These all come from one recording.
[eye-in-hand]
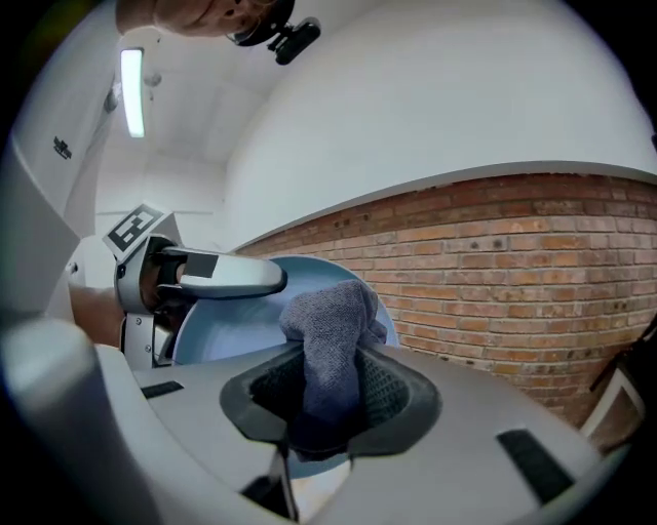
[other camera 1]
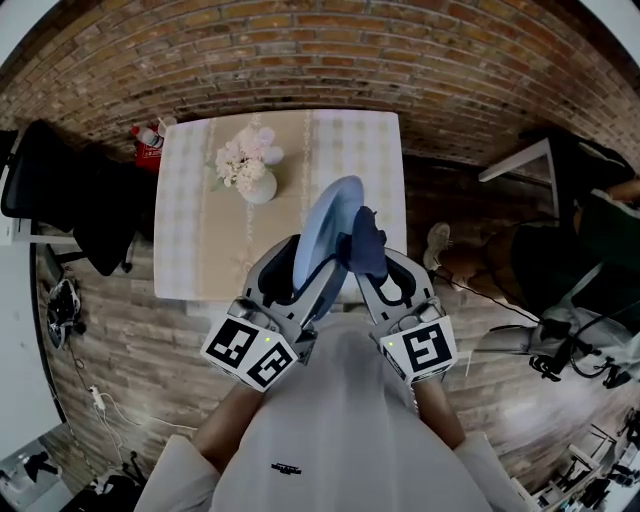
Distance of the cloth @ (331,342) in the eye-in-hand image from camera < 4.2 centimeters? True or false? false
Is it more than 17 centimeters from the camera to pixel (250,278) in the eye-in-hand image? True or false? false
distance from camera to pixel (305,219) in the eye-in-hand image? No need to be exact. approximately 102 centimeters
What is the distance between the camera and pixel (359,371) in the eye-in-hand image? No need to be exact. approximately 9 centimeters
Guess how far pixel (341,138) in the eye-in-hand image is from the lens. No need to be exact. approximately 68 centimeters
